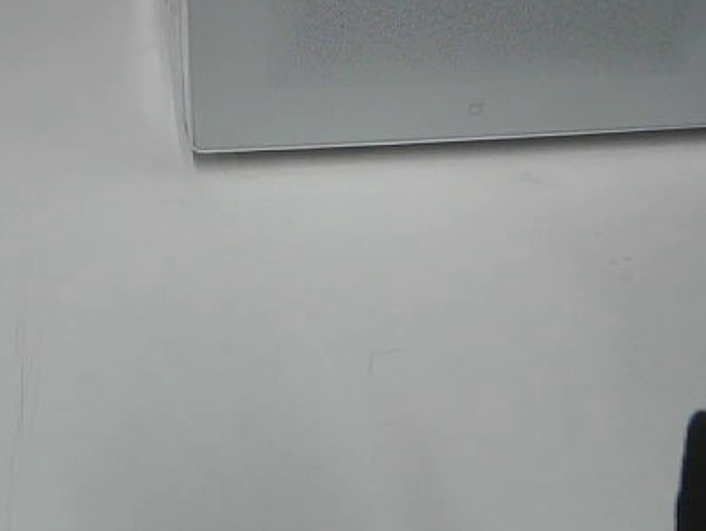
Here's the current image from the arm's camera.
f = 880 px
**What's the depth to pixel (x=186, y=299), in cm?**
I'd estimate 47.1cm.

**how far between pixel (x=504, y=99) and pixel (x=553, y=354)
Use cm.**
It comes to 16.3cm.

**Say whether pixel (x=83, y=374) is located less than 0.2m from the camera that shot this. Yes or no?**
no

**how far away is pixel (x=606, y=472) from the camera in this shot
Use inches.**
Its depth is about 16.7in.

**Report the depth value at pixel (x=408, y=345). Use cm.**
Depth: 46.4cm.

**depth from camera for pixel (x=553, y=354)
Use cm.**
It's 46.8cm away.

